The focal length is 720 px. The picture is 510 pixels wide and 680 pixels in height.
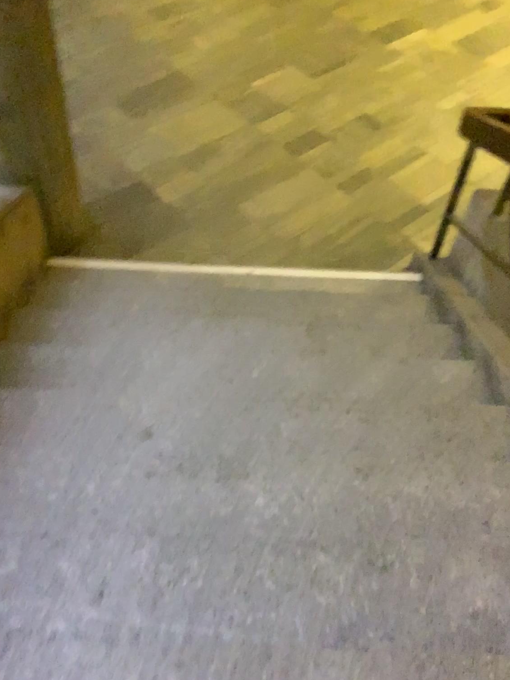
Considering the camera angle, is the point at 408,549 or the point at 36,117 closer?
the point at 408,549

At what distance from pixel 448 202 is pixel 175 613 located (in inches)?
105

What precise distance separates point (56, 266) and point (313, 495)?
2194 millimetres

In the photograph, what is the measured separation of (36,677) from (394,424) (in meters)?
1.43

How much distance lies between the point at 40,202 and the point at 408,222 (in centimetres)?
211

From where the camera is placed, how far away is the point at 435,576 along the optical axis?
5.87ft

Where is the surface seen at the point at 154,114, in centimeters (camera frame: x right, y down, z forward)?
(-68, -153, 486)

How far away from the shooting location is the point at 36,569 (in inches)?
68.6

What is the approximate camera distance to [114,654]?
1505mm

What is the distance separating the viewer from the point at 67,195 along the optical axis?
3.59 m

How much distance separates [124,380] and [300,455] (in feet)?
2.61

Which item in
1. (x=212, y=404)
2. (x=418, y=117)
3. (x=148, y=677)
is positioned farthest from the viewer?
(x=418, y=117)

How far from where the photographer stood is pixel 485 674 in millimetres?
1485

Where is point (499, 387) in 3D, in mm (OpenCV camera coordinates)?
(916, 179, 2688)

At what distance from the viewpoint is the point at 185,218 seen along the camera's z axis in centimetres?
420

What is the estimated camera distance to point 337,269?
3974 millimetres

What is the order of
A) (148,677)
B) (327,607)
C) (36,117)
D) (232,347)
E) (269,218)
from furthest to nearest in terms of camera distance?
(269,218) → (36,117) → (232,347) → (327,607) → (148,677)

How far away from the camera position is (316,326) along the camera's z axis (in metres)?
3.20

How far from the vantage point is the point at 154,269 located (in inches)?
147

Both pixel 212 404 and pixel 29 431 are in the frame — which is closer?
pixel 29 431

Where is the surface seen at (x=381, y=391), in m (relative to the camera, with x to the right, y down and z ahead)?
(0.47, 0.19, 2.67)

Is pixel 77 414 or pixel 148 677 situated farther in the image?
pixel 77 414

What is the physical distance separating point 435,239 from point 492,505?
7.21 feet
